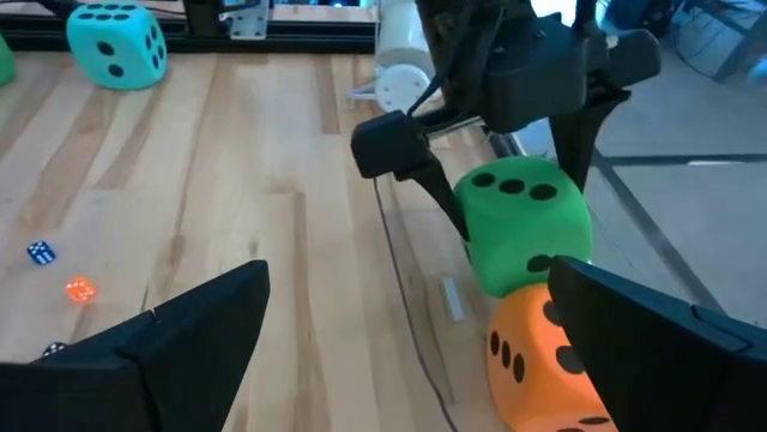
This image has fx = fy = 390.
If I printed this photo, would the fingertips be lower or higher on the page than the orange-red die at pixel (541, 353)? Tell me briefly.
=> The fingertips are higher in the photo.
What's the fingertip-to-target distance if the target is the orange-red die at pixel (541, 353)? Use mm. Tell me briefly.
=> 153 millimeters away.
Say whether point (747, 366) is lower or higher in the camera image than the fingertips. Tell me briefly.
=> Point (747, 366) is lower in the camera image.
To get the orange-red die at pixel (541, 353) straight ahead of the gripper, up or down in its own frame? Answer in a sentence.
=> It's down.
